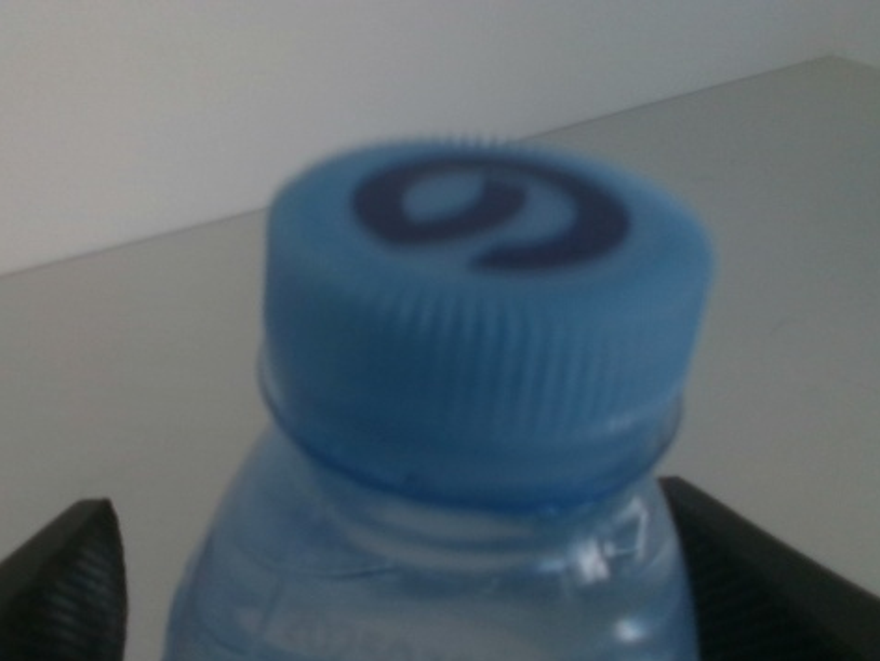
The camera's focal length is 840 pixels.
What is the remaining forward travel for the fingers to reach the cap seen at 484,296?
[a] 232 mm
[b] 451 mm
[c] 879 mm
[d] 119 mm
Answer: a
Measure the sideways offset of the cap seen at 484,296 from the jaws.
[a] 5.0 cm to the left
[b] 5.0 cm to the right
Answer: b
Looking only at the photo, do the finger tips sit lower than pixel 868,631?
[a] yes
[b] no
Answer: b
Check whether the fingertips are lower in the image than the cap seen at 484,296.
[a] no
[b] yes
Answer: b
